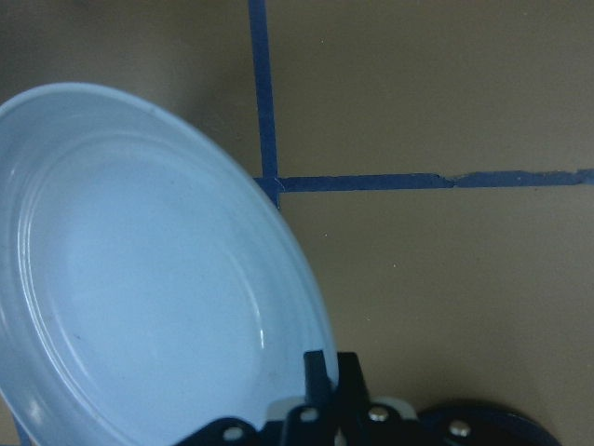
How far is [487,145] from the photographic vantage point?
0.26m

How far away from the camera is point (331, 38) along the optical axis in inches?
9.76

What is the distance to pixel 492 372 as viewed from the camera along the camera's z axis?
30.5 cm

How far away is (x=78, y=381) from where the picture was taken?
0.22 m

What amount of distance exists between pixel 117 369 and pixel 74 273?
0.05 m

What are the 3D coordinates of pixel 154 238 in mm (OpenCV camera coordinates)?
(-65, 7, 198)

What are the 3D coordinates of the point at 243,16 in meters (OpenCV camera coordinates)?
(-0.031, -0.120, 0.250)

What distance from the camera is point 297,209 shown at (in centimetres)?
28.4

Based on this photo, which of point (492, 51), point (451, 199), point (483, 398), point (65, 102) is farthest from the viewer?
point (483, 398)

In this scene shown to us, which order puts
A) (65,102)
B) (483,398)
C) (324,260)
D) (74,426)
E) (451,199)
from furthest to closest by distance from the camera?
(483,398) > (324,260) > (451,199) > (74,426) > (65,102)

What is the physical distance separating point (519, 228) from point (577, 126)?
0.07 meters

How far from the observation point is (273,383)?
7.62 inches

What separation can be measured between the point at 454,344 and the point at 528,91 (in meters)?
0.17

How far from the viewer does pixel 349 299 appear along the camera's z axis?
30.0 centimetres

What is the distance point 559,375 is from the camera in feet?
0.98

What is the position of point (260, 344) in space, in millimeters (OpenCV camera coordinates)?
(-16, 53, 190)

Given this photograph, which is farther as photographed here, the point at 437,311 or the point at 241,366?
the point at 437,311

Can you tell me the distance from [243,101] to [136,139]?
0.10m

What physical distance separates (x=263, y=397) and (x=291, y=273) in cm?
6.2

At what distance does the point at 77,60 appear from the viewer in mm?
269

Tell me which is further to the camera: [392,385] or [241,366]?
[392,385]

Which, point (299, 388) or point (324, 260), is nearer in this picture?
point (299, 388)

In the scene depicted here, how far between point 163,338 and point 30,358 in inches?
2.66
